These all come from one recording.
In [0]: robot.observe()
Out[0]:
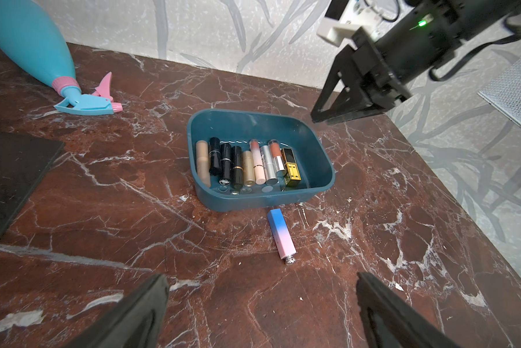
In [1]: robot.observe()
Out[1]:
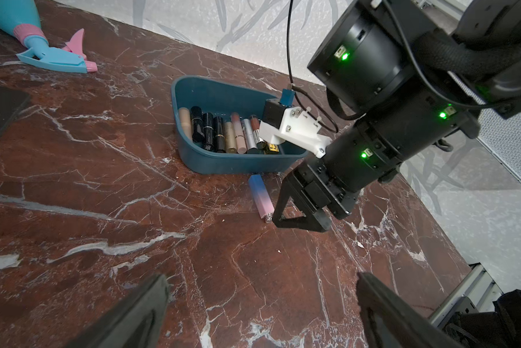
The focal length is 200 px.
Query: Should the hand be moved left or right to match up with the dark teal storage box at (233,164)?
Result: Left
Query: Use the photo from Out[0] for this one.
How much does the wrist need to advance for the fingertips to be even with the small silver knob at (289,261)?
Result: 14.1 cm
